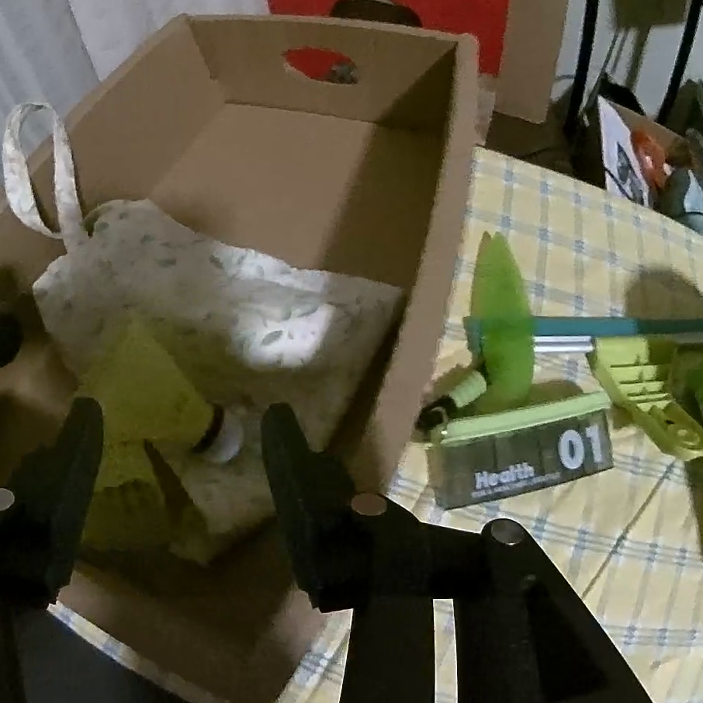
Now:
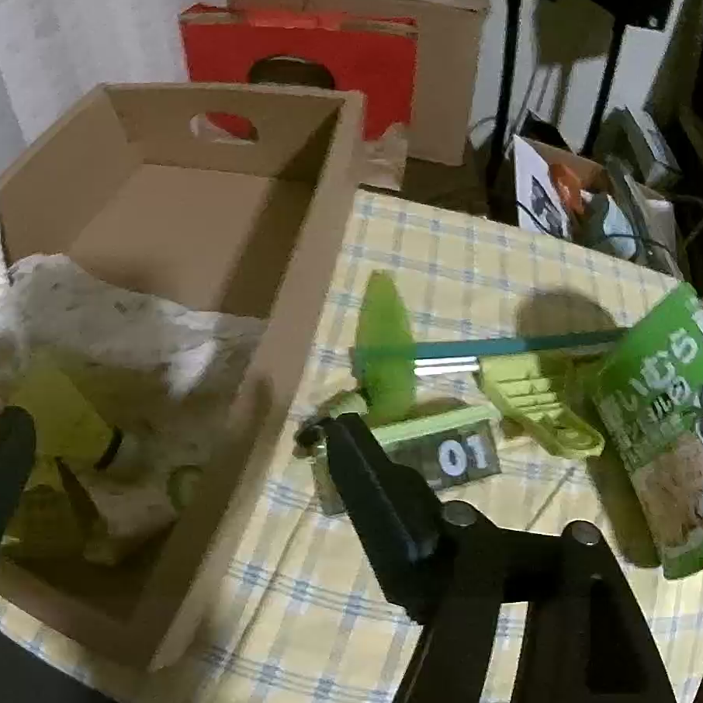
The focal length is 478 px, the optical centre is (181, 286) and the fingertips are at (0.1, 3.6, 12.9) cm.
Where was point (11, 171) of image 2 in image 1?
[83, 107]
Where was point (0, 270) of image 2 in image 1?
[75, 219]
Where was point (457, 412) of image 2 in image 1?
[576, 399]
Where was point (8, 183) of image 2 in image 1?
[81, 120]
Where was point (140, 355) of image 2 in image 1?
[245, 322]
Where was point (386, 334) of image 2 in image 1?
[504, 305]
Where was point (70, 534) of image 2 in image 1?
[158, 526]
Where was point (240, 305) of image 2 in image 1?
[345, 263]
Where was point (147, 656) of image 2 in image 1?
[272, 697]
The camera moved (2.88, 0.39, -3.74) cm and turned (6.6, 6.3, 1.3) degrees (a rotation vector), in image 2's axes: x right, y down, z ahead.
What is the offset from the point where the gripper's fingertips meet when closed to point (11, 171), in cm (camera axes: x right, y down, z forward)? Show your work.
In image 1: (83, 107)
Lens distortion: too large to triangulate
Estimated depth ≈ 33.0 cm
Right of the camera ≈ -12.6 cm
Down from the camera ≈ -8.5 cm
Offset = (right, down, depth) - fingertips = (-12.6, -8.5, 33.0) - (0.1, 3.6, 12.9) = (-12.7, -12.1, 20.1) cm
Between the fingers? no
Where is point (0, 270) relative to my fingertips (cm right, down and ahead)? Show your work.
In image 1: (75, 219)
Lens distortion: too large to triangulate
Estimated depth ≈ 29.3 cm
Right of the camera ≈ -11.7 cm
Down from the camera ≈ -1.0 cm
Offset = (right, down, depth) - fingertips = (-11.7, -1.0, 29.3) - (0.1, 3.6, 12.9) = (-11.8, -4.6, 16.4) cm
Between the fingers? no
